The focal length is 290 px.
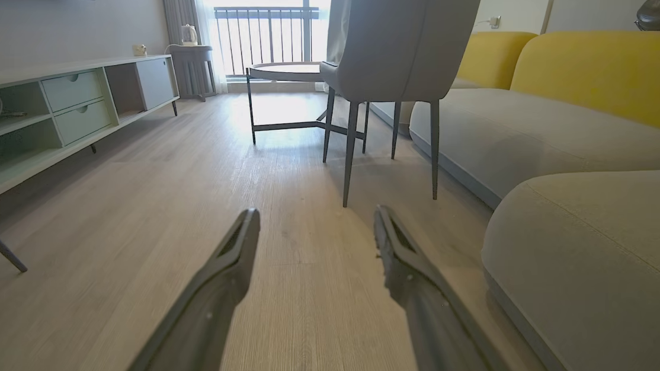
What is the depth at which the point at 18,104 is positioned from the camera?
1149 mm

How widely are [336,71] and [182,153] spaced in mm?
1152

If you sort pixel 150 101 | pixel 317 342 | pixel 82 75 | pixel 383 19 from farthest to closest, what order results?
pixel 150 101
pixel 82 75
pixel 383 19
pixel 317 342

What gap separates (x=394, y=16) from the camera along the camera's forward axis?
849 mm

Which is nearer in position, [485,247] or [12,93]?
[485,247]

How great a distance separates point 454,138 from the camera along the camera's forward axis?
1.292 m

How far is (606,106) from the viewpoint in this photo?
123.1cm

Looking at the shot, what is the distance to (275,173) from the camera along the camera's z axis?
145.6 cm

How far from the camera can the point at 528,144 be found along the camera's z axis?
90.3 centimetres

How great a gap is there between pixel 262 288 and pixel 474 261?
0.627 m

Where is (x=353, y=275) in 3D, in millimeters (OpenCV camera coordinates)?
(66, 257, 839)

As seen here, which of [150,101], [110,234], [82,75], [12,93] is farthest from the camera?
[150,101]

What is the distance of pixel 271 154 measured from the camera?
168.1 centimetres

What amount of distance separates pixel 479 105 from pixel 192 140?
1.719m

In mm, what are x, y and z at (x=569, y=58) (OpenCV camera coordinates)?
(1188, -632, 1407)

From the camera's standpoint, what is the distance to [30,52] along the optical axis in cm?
144.0

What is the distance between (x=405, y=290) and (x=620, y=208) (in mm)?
605

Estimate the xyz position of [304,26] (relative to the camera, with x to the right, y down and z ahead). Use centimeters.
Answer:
(-32.9, -206.0, 369.0)

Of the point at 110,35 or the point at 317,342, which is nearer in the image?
the point at 317,342

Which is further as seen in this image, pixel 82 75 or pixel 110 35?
pixel 110 35

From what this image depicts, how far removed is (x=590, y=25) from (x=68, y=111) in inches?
110.63

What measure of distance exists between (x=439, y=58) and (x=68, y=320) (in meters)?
1.293

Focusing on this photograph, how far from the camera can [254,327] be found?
0.689 meters
